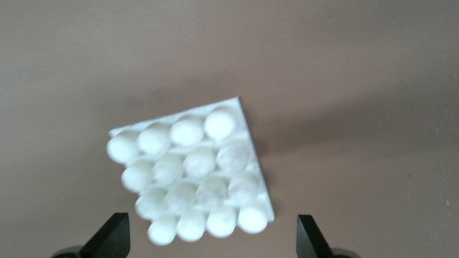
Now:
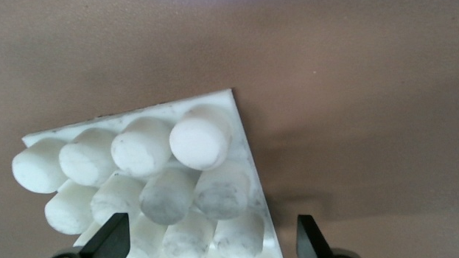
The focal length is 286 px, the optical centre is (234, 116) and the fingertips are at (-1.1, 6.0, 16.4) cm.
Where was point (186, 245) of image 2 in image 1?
[211, 193]
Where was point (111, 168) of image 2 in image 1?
[169, 143]
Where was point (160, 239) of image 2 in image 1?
[195, 191]
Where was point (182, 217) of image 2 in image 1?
[209, 174]
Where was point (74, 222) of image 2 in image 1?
[140, 182]
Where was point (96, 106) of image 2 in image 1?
[158, 109]
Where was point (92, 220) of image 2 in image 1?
[153, 180]
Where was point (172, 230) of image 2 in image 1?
[202, 183]
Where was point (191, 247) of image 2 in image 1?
[214, 194]
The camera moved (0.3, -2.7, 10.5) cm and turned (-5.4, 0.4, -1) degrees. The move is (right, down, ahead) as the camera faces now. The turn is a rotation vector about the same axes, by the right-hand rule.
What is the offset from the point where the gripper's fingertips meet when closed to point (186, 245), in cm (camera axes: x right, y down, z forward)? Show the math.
Same point in image 1: (211, 193)
Lens distortion: small
Corrected for the turn = (211, 193) rotated by (5.4, -0.4, 1) degrees = (208, 164)
Parallax in y = 164 - 245 = -81 px
Pixels from centre = 164 - 116 = 48 px
Depth = (focal length * move down - pixels from centre * move ahead) / parallax = (286 * (-2.7) - 48 * 10.5) / (-81) = (-772.2 - 504) / (-81) = -1276.2 / (-81) = 15.8 cm
Right of the camera = (x - centre x) * depth / focal length = (186 - 234) * 15.8 / 286 = -2.7 cm
Down from the camera = (y - centre y) * depth / focal length = (245 - 116) * 15.8 / 286 = 7.1 cm
From the fingertips = (right, down, depth) - fingertips = (-2.7, 7.1, 15.8) - (-1.1, 6.0, 16.4) = (-1.6, 1.1, -0.6) cm
Between the fingers? maybe
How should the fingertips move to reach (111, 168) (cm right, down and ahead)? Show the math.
Same point in image 1: (169, 143)
Lens distortion: small
Corrected for the turn = (169, 143) rotated by (5.4, -0.4, 1) degrees = (167, 115)
Parallax in x = 167 - 111 = 56 px
Pixels from centre = 167 - 234 = -67 px
Depth = (focal length * move right - pixels from centre * move ahead) / parallax = (286 * 0.3 - (-67) * 10.5) / 56 = (85.8 - (-703.5)) / 56 = 789.3 / 56 = 14.1 cm
Right of the camera = (x - centre x) * depth / focal length = (111 - 234) * 14.1 / 286 = -6.1 cm
Down from the camera = (y - centre y) * depth / focal length = (168 - 116) * 14.1 / 286 = 2.6 cm
From the fingertips = (right, down, depth) - fingertips = (-6.1, 2.6, 14.1) - (-1.1, 6.0, 16.4) = (-5.0, -3.4, -2.3) cm
Between the fingers? no
